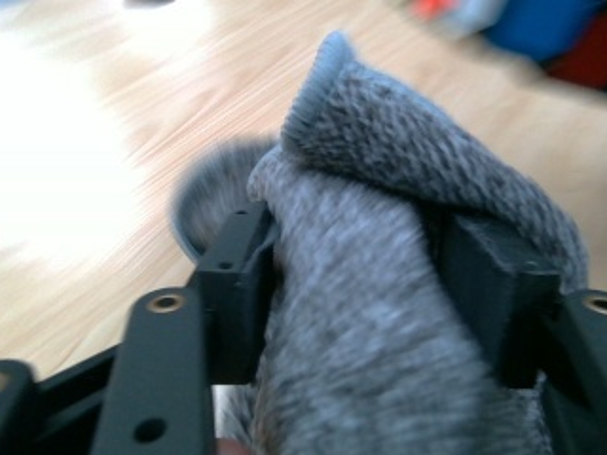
How much distance separates the camera from the soft grey knitted cloth at (x=361, y=313) in meters? A rough figure will do. Tell me briefly.
Answer:
Estimated at 0.08 m.
Estimate how far from the lens the point at (x=175, y=158) is. Give it in meters. A rough figure will do. Tell me briefly.
Answer:
About 0.24 m.
Tell me by how much the point at (x=410, y=54) is farther from the camera than the point at (x=306, y=218). Give it in meters. A rough figure will do. Tell me briefly.
Answer:
By about 0.23 m.
How far is the point at (x=126, y=230) from me, looking through this camera in meters? A rough figure will do. Tell me briefly.
Answer:
Somewhere near 0.21 m.
Distance of the point at (x=503, y=382) relative to the point at (x=300, y=332) in meters? A rough figure will do. Tell me briefly.
Answer:
Looks like 0.04 m.
Depth reading at the point at (x=300, y=332) in meters? A rough figure will do. Tell me briefly.
Answer:
Its depth is about 0.08 m.
please estimate depth for the point at (x=503, y=382)
Give it in meters. A rough figure will do. Tell me briefly.
Answer:
I'd estimate 0.08 m.
Report the point-to-point distance between the soft grey knitted cloth at (x=361, y=313) and the point at (x=410, y=54). Give it in meters. A rough figure will do. Tell me briefly.
Answer:
roughly 0.29 m
